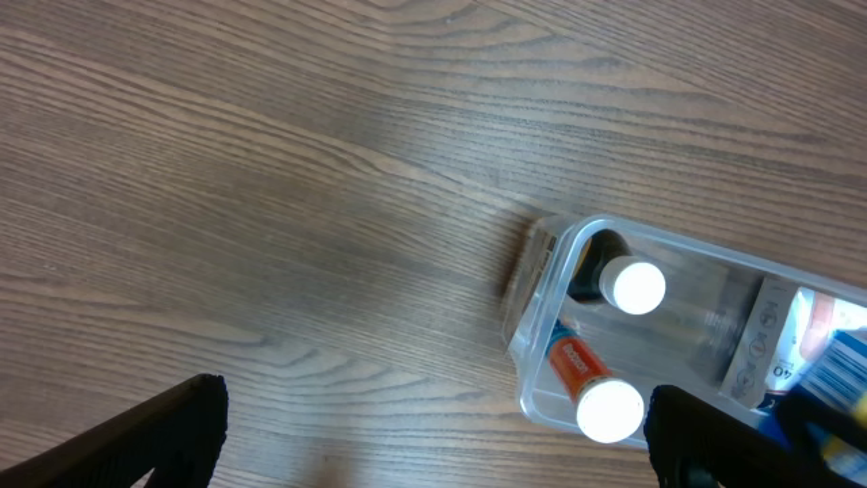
Question: How much is the distance from the container seen at (667, 346) to the white cap seen at (630, 279)? Report lengths in inches.
Answer: About 7.1 inches.

Question: Given the container seen at (667, 346) and the white cap seen at (630, 279), return the one closer to the camera.
Answer: The white cap.

Question: The white cap seen at (630, 279) — how wide is it in reality? Report lengths in inches.
Answer: About 1.4 inches.

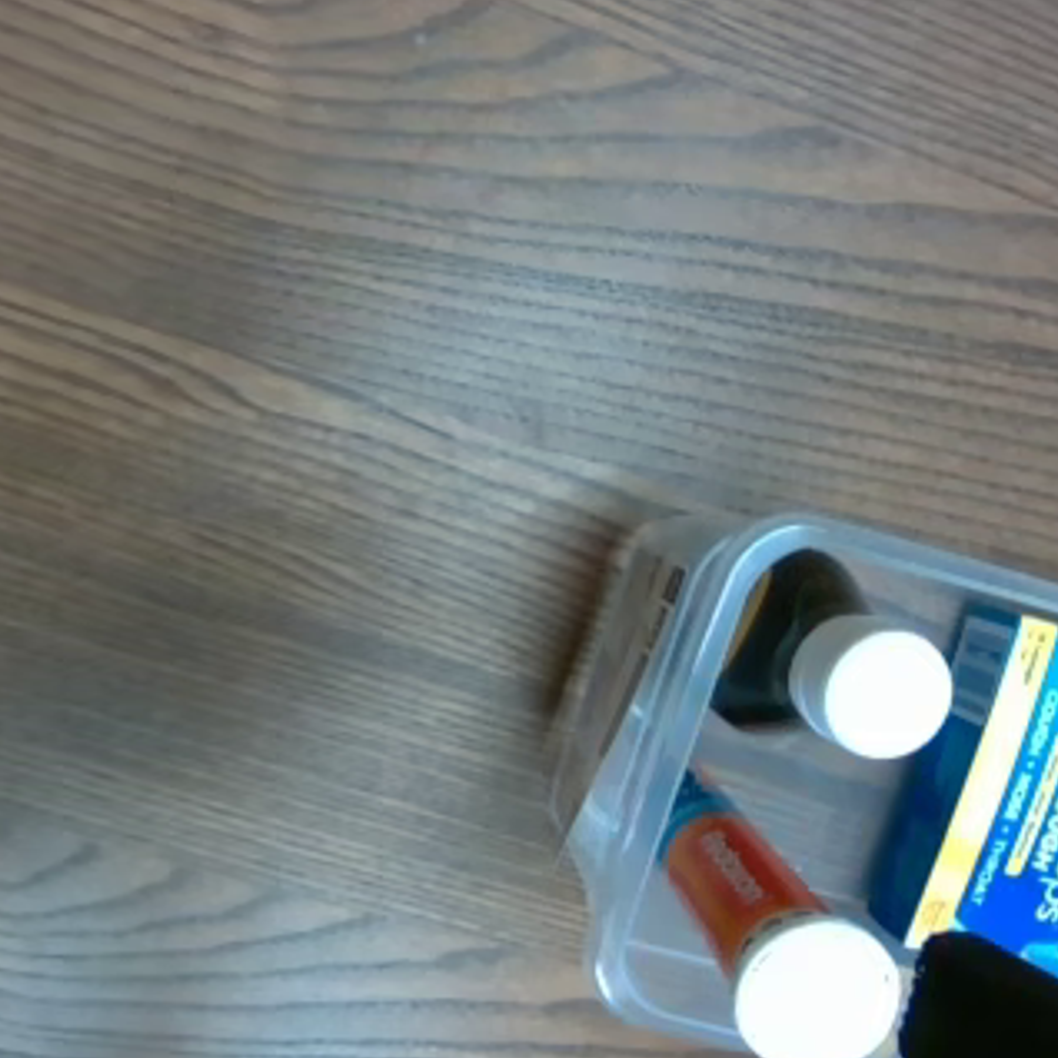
Question: How much is the distance from the white cap seen at (866, 670) to the container seen at (816, 796)? Report lengths in inches.
Answer: About 5.8 inches.

Question: Given the container seen at (816, 796) and the white cap seen at (866, 670), return the one closer to the camera.
Answer: The white cap.

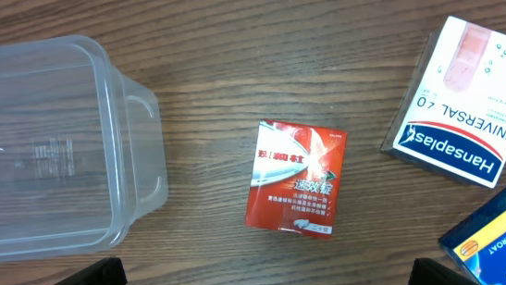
Question: How much is the distance from the red packet seen at (299, 151) to the bandage box seen at (482, 70)? Report lengths in inches.
Answer: About 5.7 inches.

Question: Given the bandage box seen at (482, 70) and the container seen at (68, 170), return the one closer to the camera.
Answer: The bandage box.

